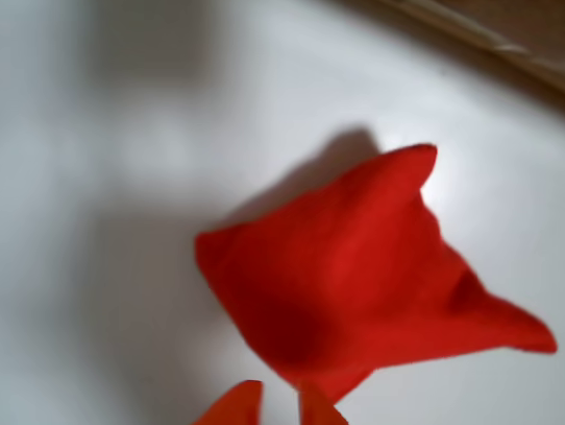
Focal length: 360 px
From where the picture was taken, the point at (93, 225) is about 128 mm away.
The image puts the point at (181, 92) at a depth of 115 mm.
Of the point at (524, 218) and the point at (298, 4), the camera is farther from the point at (524, 218).
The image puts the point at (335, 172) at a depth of 124 mm.
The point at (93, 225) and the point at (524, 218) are 153 mm apart.
